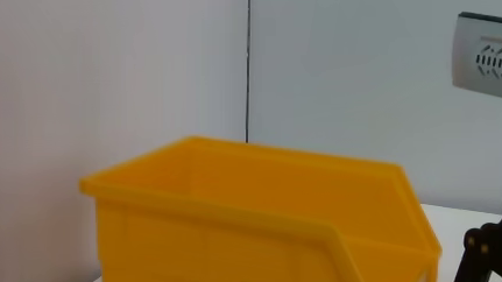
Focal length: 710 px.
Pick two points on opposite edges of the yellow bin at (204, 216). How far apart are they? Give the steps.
Real span ~ 23.6 cm
Edge pixels: (97, 235), (436, 276)
Span in the image = sqrt((436 - 97)**2 + (276 - 235)**2) = 341 px
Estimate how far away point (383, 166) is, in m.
0.525
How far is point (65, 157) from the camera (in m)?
0.569
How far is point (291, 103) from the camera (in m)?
0.848
